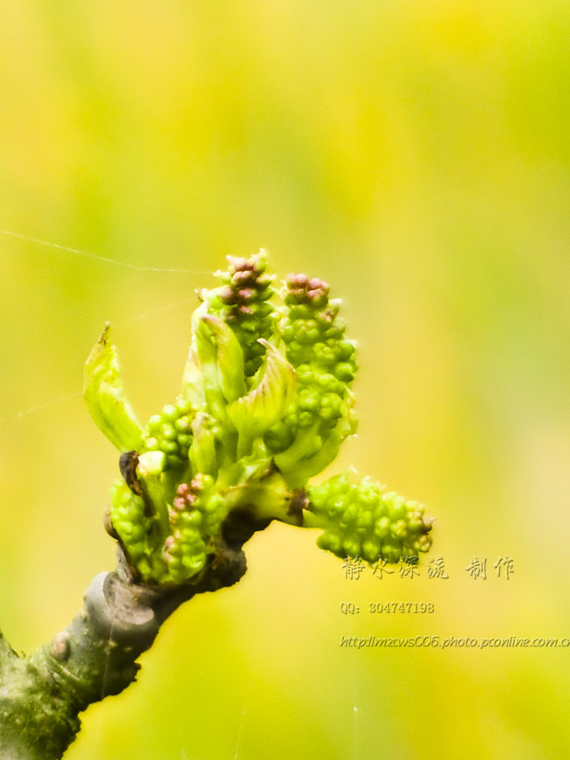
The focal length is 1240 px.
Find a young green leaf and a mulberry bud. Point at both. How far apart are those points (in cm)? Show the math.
Young green leaf: at (110, 397), depth ≈ 11.7 cm
Mulberry bud: at (367, 521), depth ≈ 11.1 cm
Difference across the image ≈ 2.6 cm
Depth difference = 11.7 − 11.1 = 0.6 cm
Straight-line distance = √(difference across the image² + depth difference²) = √(2.6² + 0.6²) = 2.7 cm
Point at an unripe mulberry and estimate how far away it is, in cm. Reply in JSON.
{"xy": [313, 360], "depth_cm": 11.4}
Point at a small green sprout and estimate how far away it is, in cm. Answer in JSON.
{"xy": [246, 435], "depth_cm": 11.3}
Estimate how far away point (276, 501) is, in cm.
11.6
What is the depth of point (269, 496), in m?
0.116
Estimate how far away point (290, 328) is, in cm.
11.4
